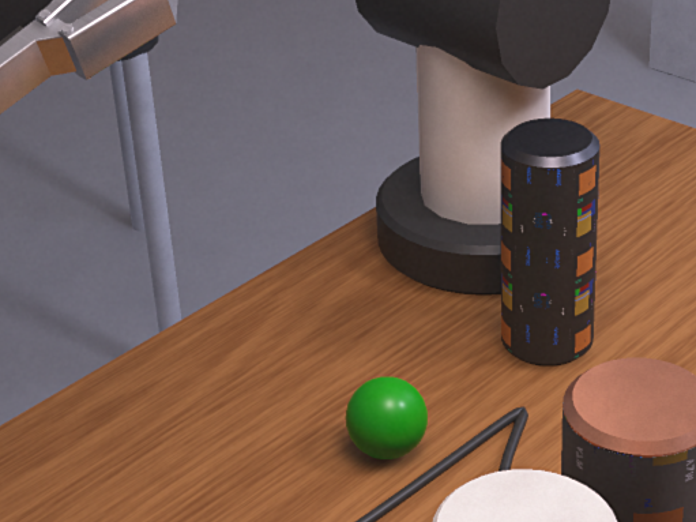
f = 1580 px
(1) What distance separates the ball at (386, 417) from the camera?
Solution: 31.6 inches
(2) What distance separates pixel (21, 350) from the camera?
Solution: 78.5 inches
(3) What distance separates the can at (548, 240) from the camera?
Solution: 33.1 inches
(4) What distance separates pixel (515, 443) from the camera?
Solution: 32.5 inches
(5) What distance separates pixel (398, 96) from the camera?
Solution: 100.4 inches
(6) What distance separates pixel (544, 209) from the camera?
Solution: 32.7 inches
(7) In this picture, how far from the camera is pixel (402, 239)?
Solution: 37.7 inches
